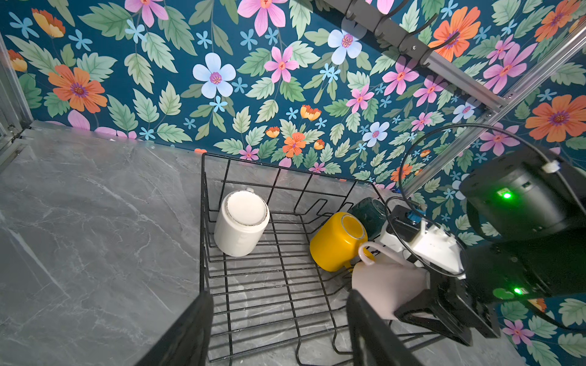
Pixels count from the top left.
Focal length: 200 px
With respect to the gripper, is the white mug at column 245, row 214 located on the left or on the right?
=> left
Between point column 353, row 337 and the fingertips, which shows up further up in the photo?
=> the fingertips
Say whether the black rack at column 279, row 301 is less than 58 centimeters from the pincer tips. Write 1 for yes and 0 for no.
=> 1
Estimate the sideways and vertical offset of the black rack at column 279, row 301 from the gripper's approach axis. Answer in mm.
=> left by 6 / down by 251
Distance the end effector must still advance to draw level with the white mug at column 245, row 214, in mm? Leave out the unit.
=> 216
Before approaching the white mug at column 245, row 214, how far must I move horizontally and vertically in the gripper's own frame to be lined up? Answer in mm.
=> left by 63 / down by 104
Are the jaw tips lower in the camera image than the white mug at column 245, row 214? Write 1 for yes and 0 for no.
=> 1
